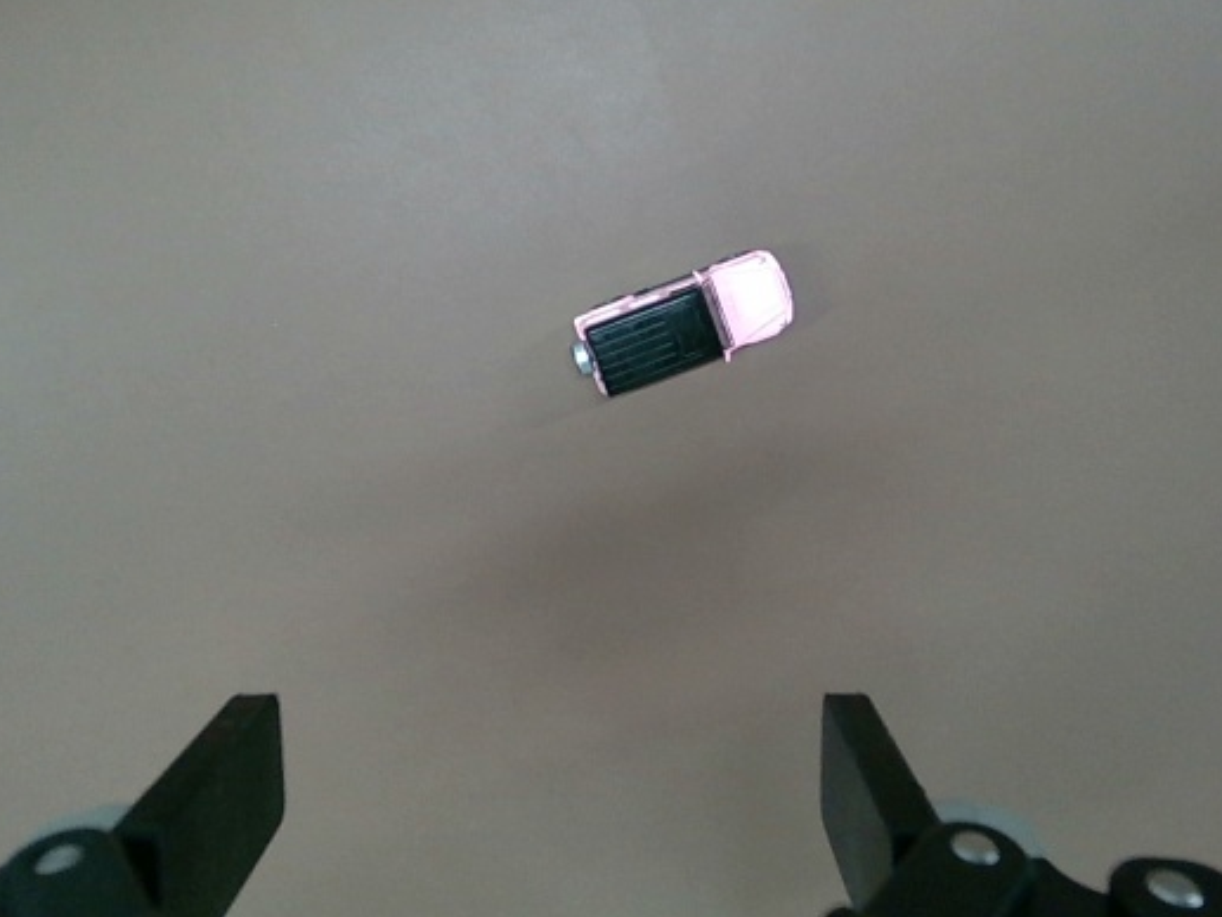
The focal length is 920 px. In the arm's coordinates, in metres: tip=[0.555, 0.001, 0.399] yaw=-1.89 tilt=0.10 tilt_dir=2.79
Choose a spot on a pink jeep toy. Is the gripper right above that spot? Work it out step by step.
Pink jeep toy: at (681, 332)
Going straight down, the gripper lands at: (595, 353)
Error right in the picture ~ 0.049 m
Error up in the picture ~ 0.010 m
Picture right, in the arm's axes = (cos(yaw), sin(yaw)) = (cos(-1.89), sin(-1.89)) = (-0.314, -0.949)
Picture up, in the arm's axes = (-sin(yaw), cos(yaw)) = (0.949, -0.314)
Move = error right * picture right + error up * picture up = 0.049 * (-0.314, -0.949) + 0.010 * (0.949, -0.314) = (-0.006, -0.050) m
New position = tip + move = (0.555, 0.001) + (-0.006, -0.050) = (0.549, -0.049) m
Distance to move = sqrt((-0.006)**2 + (-0.050)**2) = 0.050 m
Lined up (within 0.02 m)? 0.050 >= 0.02, so no
